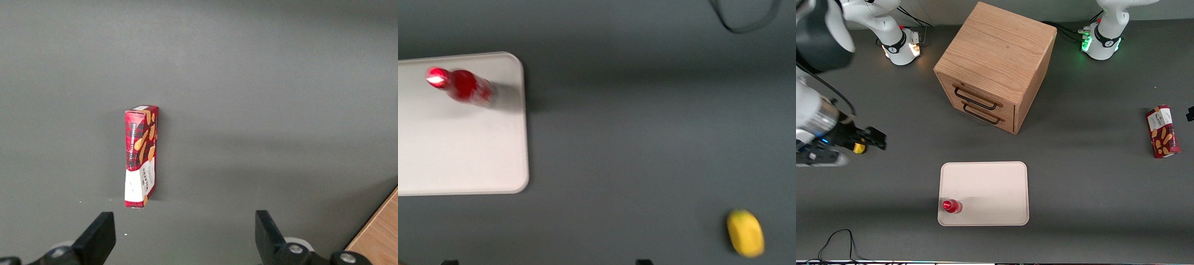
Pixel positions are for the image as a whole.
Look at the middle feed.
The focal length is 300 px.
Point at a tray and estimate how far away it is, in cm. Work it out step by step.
Position in the image: (413, 148)
Edges: (429, 58), (436, 194)
Size in the image = sqrt((436 - 429)^2 + (194 - 58)^2) = 136 px
Physical size ≈ 26.9 cm
Distance from the camera = focal length * physical size / size in the image = 300 * 26.9 / 136 = 59.3 cm
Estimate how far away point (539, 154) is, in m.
0.578
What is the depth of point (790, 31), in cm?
52.2
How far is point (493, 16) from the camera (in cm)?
56.0
